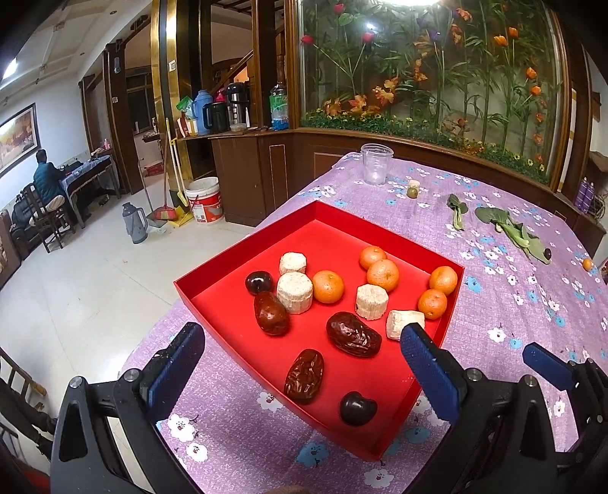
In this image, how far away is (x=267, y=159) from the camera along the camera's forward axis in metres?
1.440

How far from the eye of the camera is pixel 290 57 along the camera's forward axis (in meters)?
1.057

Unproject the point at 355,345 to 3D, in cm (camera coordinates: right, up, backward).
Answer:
(4.3, -7.3, -17.9)

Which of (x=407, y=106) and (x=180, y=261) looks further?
(x=180, y=261)

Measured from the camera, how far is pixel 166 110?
4.948 feet

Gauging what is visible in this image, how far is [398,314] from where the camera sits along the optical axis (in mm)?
196

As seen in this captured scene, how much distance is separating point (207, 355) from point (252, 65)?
1727 millimetres

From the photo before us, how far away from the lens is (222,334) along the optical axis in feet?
0.669

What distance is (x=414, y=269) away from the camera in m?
0.279

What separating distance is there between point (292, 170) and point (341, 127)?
0.459m

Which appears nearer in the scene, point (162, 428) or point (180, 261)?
point (162, 428)

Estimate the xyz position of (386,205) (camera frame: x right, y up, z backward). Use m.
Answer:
(0.164, 0.100, -0.431)

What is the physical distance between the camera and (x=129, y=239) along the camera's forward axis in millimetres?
1763

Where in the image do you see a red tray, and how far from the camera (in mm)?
(247, 243), 271 mm

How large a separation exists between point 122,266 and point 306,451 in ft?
6.520

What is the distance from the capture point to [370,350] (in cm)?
17.7

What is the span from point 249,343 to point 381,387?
0.123 metres

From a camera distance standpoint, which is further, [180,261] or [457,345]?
[180,261]
